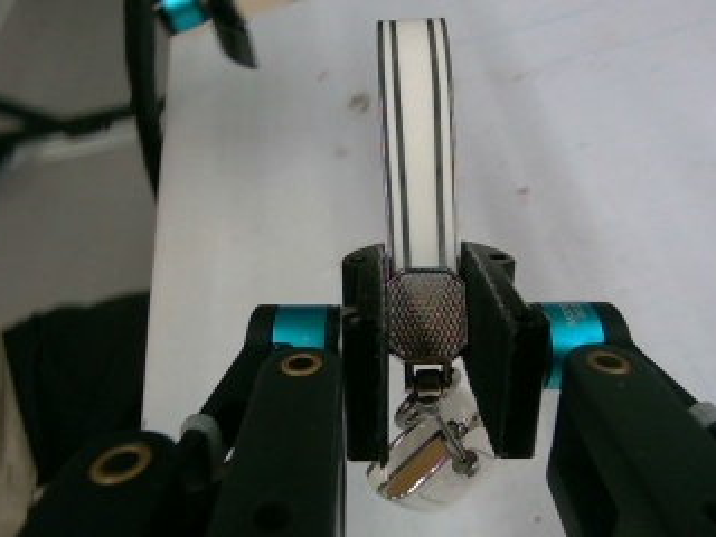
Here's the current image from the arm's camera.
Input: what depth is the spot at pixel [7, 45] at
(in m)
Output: Approx. 1.954 m.
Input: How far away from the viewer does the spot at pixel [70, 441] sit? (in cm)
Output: Approx. 40.8 cm.
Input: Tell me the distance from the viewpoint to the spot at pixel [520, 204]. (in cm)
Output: Approx. 31.4 cm.
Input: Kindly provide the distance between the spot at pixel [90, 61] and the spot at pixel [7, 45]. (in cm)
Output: Approx. 47.1 cm.
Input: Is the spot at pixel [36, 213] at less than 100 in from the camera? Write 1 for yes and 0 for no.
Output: 1
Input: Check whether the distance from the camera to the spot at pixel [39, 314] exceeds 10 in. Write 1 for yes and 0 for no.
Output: 1
